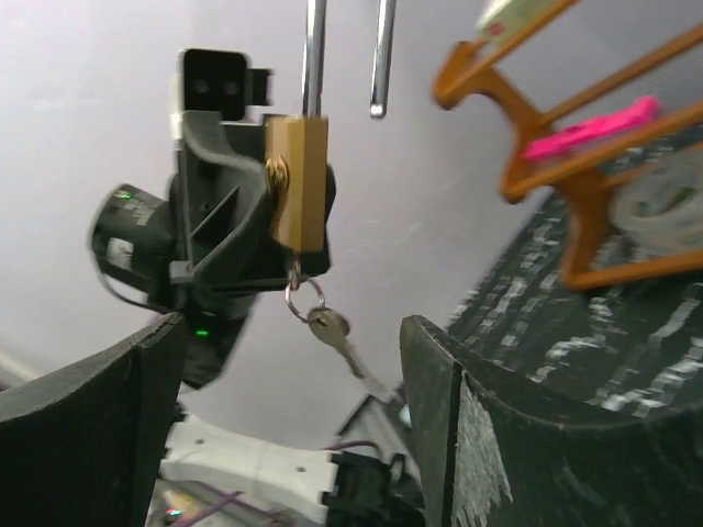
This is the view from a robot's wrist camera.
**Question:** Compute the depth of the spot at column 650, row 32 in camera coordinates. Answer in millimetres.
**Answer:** The spot at column 650, row 32 sits 801 mm from the camera.

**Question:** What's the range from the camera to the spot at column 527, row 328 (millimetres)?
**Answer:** The camera sees the spot at column 527, row 328 at a depth of 661 mm.

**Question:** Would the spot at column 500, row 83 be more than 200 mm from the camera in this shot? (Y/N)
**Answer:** Y.

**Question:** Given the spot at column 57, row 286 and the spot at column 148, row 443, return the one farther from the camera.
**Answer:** Between the spot at column 57, row 286 and the spot at column 148, row 443, the greater distance from the camera belongs to the spot at column 57, row 286.

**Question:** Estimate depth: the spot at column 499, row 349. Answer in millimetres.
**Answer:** The range from the camera to the spot at column 499, row 349 is 681 mm.

